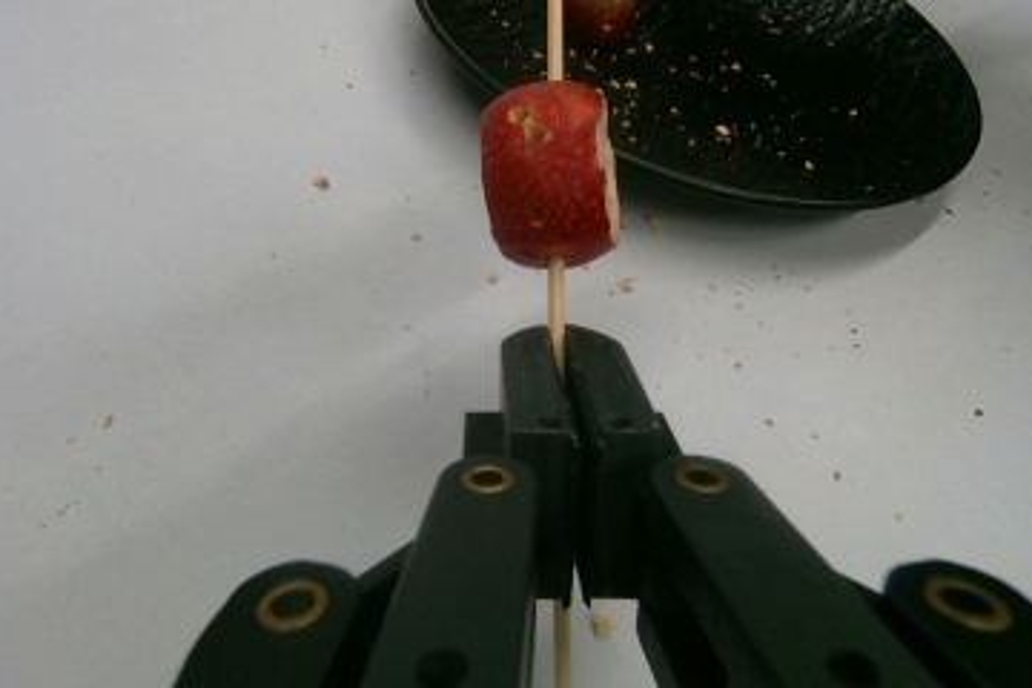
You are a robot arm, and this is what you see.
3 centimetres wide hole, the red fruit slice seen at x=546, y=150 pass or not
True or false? True.
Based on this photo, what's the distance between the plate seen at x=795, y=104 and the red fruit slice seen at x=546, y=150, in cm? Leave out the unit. 18.1
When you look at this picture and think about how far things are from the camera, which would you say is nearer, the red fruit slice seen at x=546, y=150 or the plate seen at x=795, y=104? red fruit slice
